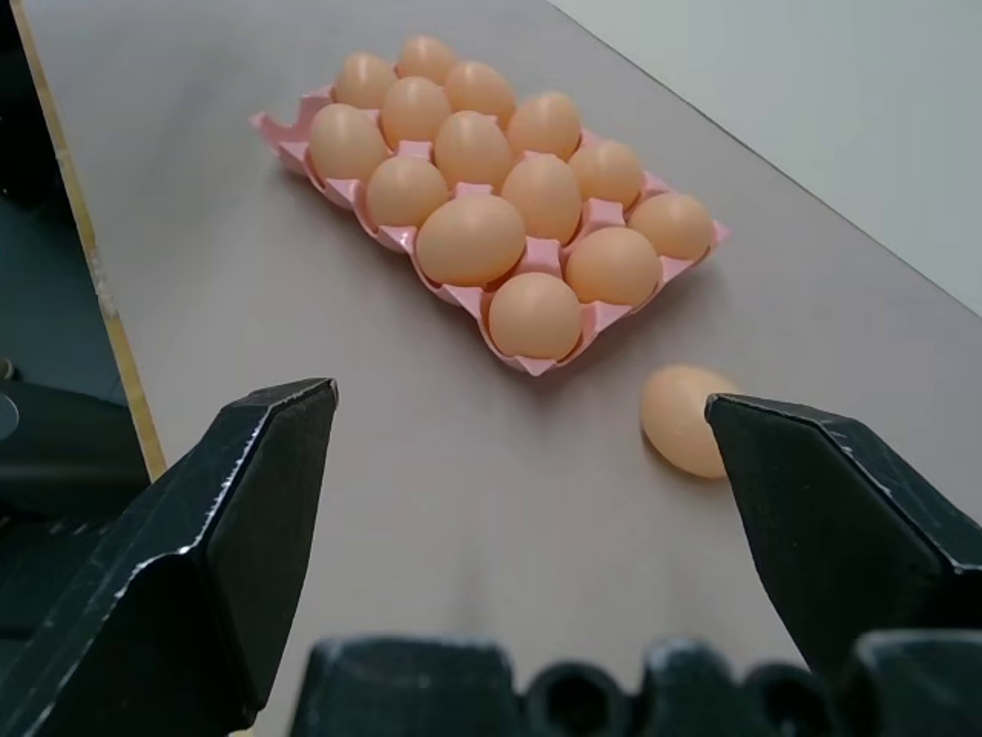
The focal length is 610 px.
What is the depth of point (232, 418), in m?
0.073
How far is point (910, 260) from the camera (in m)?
0.328
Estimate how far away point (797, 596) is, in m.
0.079
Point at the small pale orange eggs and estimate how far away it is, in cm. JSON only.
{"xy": [471, 238], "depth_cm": 25.3}
